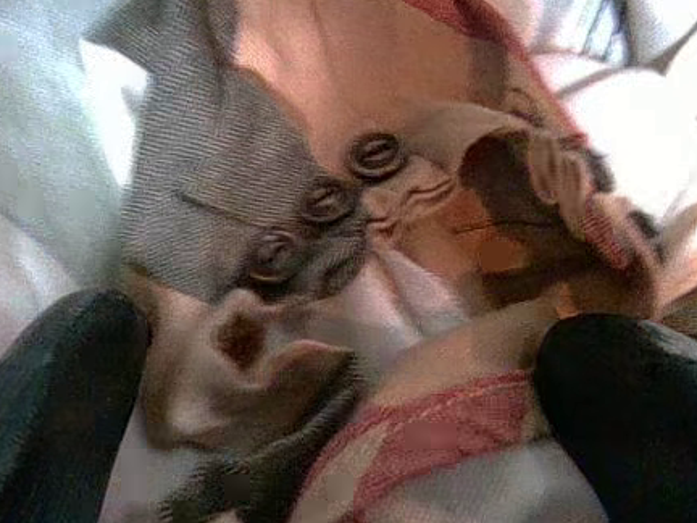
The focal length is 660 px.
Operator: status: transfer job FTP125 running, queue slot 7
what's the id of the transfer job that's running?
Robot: FTP125
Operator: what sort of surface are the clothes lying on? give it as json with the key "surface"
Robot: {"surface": "whitish, looks like fabric"}
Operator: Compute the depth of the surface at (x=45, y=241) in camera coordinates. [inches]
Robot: 4.1 inches
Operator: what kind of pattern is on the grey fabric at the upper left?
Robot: fine thin stripes
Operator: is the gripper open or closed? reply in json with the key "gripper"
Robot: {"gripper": "open"}
